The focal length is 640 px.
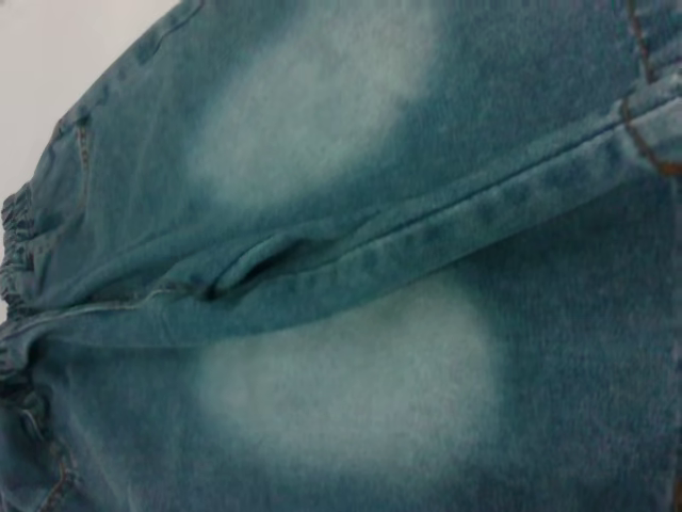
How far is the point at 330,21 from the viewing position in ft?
1.051

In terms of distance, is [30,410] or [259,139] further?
[30,410]

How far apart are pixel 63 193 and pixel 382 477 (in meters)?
0.338

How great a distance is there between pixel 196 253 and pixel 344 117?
0.101m

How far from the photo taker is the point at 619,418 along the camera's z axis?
20.2 cm

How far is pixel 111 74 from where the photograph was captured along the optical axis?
0.459 metres

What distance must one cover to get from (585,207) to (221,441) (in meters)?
0.211

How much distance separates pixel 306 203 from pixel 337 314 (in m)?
0.059

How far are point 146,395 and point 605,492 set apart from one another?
26.3 cm

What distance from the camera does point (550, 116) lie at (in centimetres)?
23.4

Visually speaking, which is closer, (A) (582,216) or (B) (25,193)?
(A) (582,216)

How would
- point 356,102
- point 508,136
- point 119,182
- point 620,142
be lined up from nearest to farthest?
1. point 620,142
2. point 508,136
3. point 356,102
4. point 119,182

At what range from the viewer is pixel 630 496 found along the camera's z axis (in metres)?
0.197

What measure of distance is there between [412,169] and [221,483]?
0.595 ft

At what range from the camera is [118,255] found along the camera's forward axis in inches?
15.94

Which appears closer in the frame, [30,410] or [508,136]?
[508,136]

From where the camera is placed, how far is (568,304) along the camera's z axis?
21.8 centimetres

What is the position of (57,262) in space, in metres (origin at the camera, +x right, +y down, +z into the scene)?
(-0.209, 0.004, 0.466)

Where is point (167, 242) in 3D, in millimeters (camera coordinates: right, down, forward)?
(-103, -9, 370)

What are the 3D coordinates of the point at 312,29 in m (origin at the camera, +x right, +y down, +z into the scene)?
(-0.018, -0.116, 0.328)

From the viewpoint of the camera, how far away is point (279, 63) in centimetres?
34.2

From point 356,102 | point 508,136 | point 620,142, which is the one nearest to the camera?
point 620,142

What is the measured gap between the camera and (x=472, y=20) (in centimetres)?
26.4
